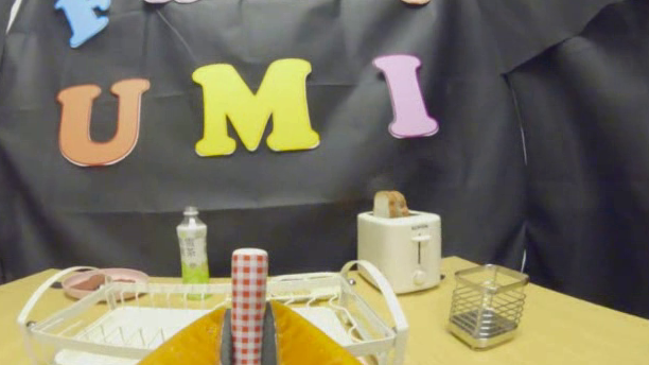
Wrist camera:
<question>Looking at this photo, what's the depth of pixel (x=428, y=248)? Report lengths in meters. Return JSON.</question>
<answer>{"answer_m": 0.620}</answer>
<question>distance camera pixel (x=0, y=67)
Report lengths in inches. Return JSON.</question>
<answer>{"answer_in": 27.3}</answer>
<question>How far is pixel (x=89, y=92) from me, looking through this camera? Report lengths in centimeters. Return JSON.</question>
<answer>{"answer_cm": 80.5}</answer>
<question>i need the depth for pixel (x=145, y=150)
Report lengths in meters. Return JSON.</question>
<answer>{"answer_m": 0.846}</answer>
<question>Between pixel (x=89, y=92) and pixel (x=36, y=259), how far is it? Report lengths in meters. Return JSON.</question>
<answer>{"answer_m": 0.614}</answer>
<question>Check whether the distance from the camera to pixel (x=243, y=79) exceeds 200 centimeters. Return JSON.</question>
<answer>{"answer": false}</answer>
